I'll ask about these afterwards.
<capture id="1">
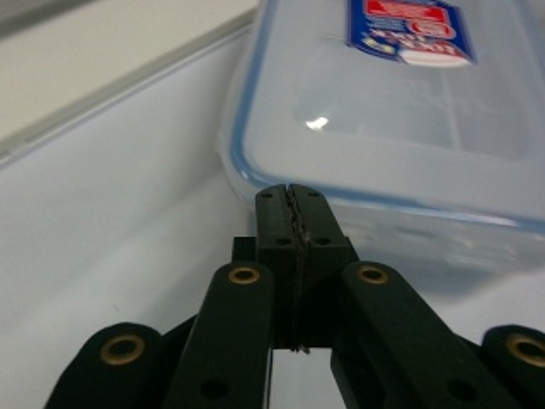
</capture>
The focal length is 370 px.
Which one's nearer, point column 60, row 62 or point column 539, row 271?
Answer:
Looks like point column 539, row 271.
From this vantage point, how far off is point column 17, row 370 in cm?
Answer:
Close to 13.5 cm.
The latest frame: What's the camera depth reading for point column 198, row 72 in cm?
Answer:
Roughly 23.6 cm.
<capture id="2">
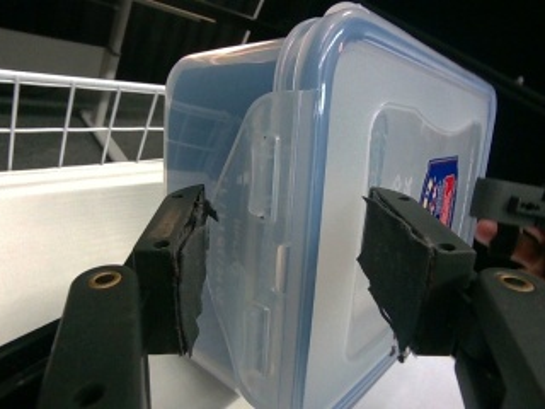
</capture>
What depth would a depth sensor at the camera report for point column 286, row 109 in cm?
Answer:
Approximately 9.4 cm.
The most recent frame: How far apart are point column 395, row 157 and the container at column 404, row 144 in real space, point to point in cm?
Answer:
My estimate is 0.9 cm.
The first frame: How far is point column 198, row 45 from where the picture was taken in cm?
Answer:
About 24.1 cm.
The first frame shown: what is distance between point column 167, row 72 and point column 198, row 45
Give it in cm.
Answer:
Somewhere around 3.0 cm.
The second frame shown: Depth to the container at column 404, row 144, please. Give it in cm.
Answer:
16.9 cm, roughly.
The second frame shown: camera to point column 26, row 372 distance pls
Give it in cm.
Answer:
Looks like 5.9 cm.
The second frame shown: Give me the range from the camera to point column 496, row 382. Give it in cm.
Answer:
6.5 cm, roughly.
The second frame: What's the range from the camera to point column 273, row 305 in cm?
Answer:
The depth is 10.9 cm.
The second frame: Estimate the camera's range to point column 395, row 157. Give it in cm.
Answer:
16.5 cm or so.
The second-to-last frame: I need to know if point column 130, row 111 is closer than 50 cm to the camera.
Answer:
yep
